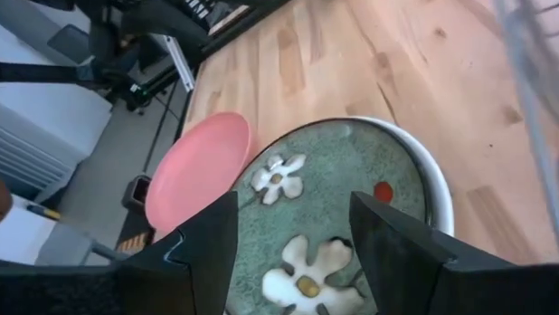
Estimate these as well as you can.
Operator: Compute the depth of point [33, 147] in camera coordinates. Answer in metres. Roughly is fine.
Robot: about 3.37 m
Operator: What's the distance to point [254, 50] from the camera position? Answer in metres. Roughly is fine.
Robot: about 0.60 m
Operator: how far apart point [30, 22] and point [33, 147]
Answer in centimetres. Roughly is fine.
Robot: about 143 cm
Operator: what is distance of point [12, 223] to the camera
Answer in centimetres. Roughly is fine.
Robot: about 266 cm
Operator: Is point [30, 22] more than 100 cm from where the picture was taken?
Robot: yes
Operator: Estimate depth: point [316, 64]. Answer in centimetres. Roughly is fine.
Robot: about 44 cm
